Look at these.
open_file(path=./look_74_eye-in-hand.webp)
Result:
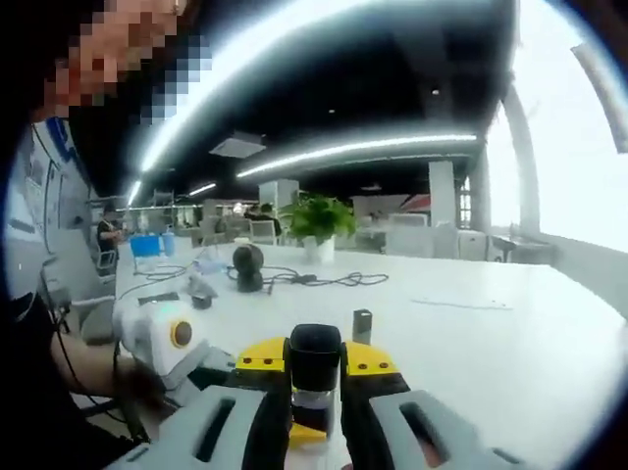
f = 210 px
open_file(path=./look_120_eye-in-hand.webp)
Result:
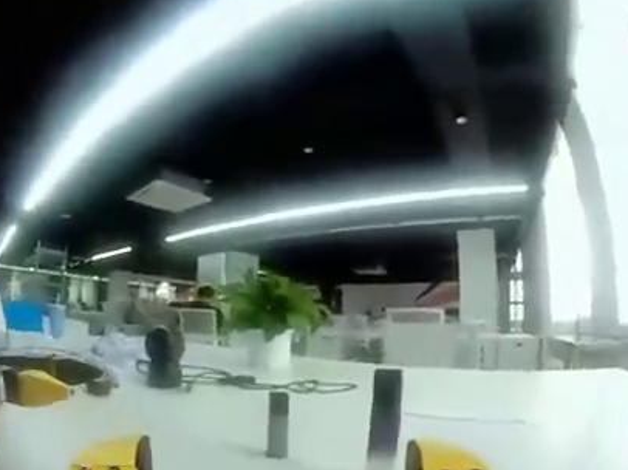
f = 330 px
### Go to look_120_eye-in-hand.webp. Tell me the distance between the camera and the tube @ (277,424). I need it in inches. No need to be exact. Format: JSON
{"answer_in": 13}

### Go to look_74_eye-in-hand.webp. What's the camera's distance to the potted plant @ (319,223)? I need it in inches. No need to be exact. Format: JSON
{"answer_in": 34}

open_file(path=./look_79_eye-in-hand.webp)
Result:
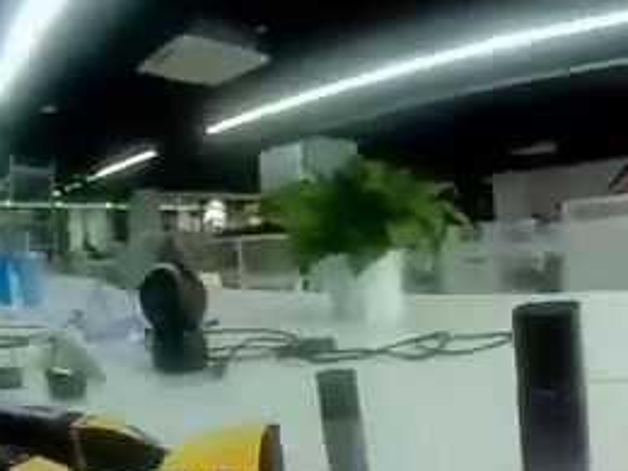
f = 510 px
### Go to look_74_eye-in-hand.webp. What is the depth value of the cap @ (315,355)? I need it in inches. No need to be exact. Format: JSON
{"answer_in": 4}

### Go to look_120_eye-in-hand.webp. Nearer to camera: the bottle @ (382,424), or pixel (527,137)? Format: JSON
{"answer": "bottle @ (382,424)"}

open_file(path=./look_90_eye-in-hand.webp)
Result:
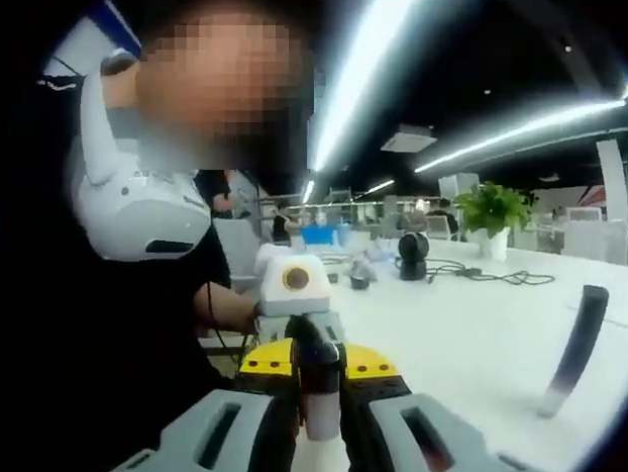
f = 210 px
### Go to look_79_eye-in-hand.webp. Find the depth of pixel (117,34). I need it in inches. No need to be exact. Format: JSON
{"answer_in": 146}

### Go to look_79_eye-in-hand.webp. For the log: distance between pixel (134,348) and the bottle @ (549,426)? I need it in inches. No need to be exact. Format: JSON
{"answer_in": 29}

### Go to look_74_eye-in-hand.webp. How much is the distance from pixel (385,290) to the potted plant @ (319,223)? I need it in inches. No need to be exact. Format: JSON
{"answer_in": 16}

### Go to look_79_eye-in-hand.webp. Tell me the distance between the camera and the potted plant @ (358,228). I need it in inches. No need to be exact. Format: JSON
{"answer_in": 36}

